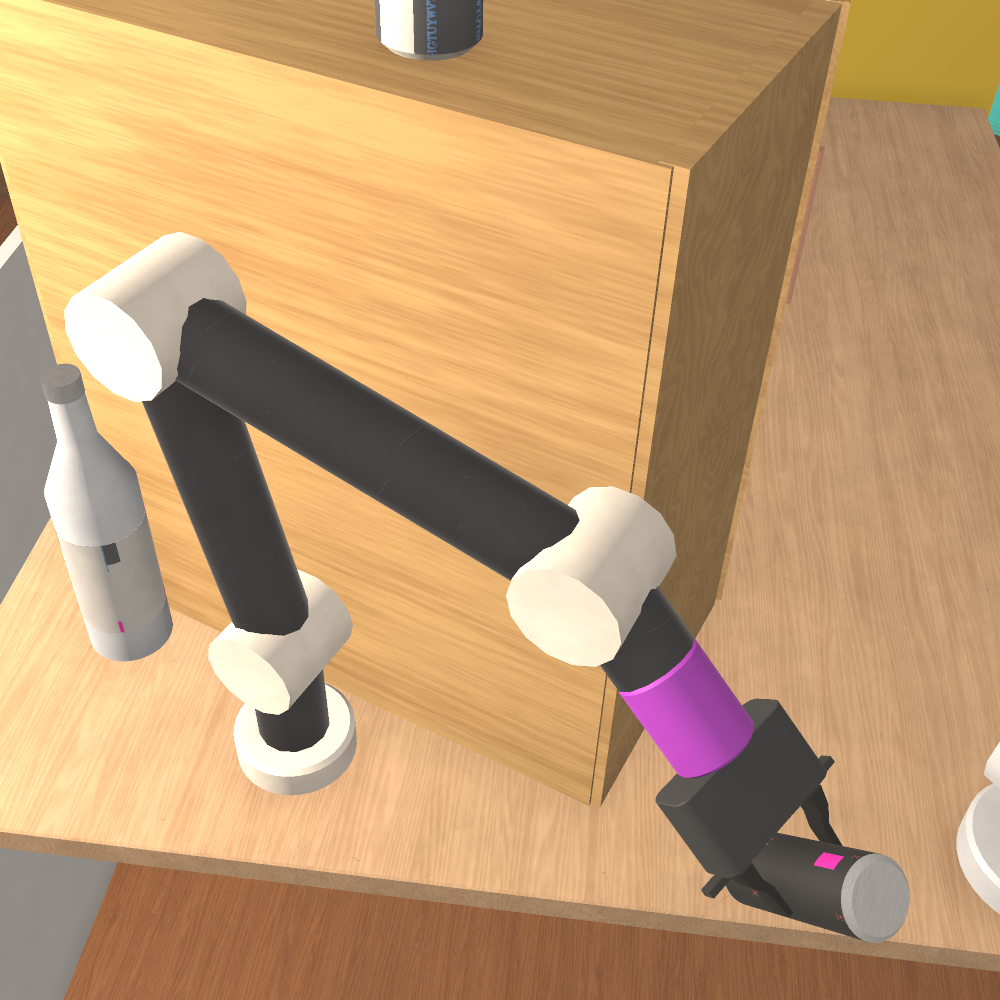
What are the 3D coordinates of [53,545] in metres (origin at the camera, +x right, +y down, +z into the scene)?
(-0.453, 0.046, 1.224)

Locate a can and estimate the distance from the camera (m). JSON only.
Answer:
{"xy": [832, 887], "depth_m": 0.742}

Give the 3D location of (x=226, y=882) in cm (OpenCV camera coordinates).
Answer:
(-43.1, 60.3, 190.5)

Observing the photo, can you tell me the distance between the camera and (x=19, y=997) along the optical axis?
5.292 feet

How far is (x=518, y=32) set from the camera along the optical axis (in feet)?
2.44

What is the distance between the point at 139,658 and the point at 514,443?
506 millimetres

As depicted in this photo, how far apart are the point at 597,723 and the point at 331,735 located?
0.23m

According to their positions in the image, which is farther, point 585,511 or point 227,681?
point 227,681

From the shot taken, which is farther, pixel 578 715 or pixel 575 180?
pixel 578 715

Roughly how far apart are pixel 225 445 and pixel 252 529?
2.82 inches

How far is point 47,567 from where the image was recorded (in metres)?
1.20

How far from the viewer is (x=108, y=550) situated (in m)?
1.02

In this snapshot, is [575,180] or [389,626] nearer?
[575,180]

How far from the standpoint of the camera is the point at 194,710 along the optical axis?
1077mm

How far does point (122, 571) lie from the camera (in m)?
1.04

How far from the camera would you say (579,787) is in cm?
100.4

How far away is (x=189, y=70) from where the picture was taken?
2.423ft

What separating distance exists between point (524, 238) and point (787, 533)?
26.15 inches
